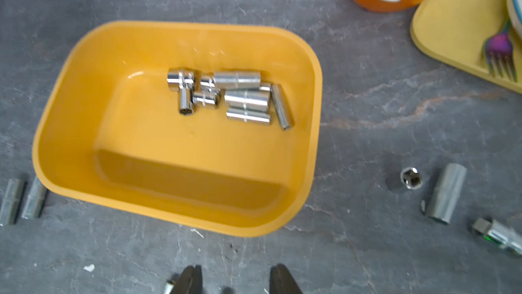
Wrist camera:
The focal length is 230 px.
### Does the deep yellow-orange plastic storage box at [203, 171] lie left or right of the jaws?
left

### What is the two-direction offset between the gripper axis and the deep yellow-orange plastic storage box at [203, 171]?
3.3cm to the left, then 4.0cm down

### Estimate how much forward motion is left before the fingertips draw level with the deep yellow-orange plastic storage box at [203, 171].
13.9cm

